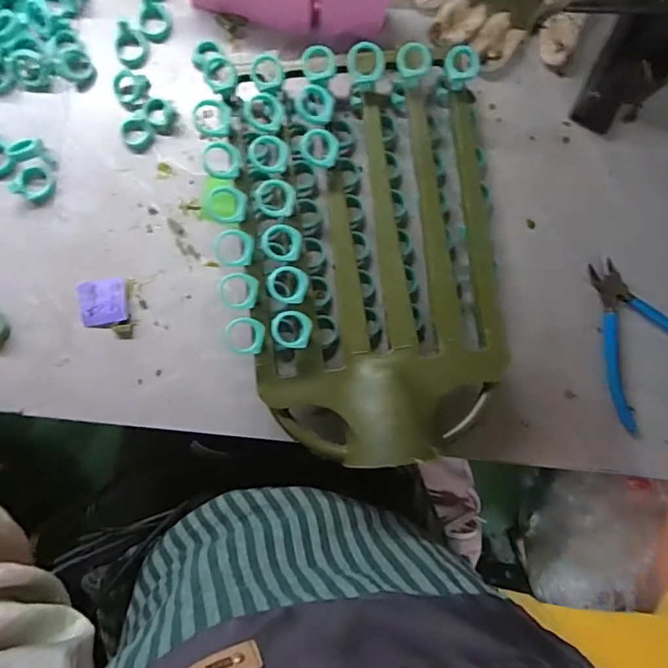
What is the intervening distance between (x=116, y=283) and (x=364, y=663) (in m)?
0.34

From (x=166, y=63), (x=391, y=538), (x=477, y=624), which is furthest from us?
(x=166, y=63)

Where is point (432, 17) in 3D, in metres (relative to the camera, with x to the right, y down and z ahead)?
(0.088, -0.284, 0.453)

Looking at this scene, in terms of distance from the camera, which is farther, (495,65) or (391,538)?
(495,65)

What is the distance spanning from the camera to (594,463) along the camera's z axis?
453 millimetres

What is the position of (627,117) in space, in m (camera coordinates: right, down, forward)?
(0.274, -0.202, 0.472)

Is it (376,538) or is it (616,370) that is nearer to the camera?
(376,538)

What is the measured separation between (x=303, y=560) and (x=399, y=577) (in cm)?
7.2

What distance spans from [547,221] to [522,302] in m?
0.08

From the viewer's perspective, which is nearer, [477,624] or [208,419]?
[477,624]

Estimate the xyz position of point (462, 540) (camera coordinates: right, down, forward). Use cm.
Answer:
(14.1, 22.7, 55.7)

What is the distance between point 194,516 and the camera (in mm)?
449

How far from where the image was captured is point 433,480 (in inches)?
22.86

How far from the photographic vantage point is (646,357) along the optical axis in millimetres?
458

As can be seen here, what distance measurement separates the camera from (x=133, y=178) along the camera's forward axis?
434mm

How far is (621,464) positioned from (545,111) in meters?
0.33

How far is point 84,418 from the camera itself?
0.42 m

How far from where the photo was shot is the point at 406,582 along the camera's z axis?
1.119 ft

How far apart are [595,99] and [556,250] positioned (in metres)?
0.13

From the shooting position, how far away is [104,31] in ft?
1.45

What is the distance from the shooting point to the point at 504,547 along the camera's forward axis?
1.16 metres

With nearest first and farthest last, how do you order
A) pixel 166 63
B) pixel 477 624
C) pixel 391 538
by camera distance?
pixel 477 624, pixel 391 538, pixel 166 63

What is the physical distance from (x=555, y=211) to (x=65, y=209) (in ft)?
1.42
